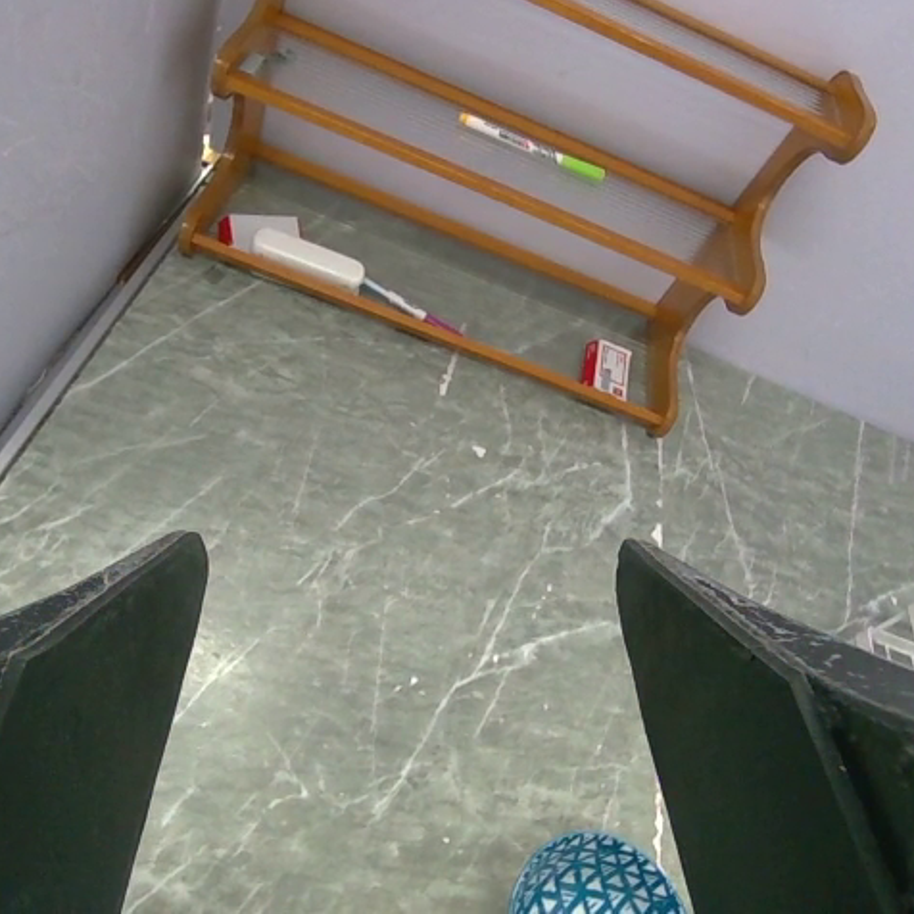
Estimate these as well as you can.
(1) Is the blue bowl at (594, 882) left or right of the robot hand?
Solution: right
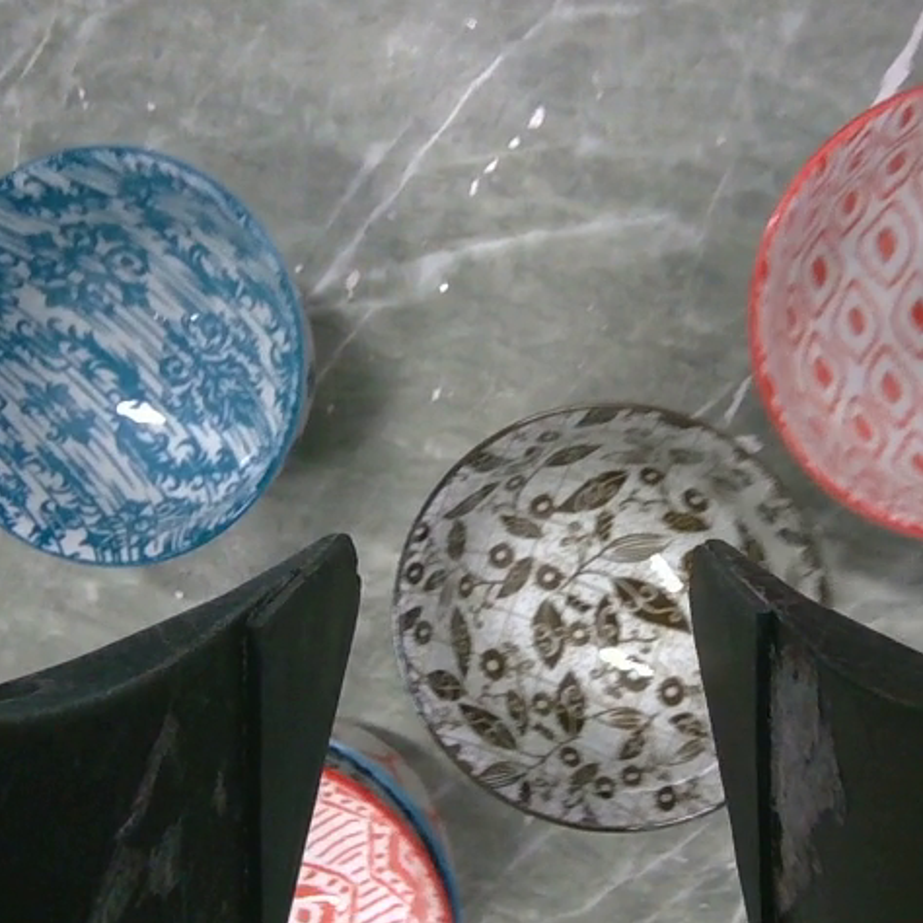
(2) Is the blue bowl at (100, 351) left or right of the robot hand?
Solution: left
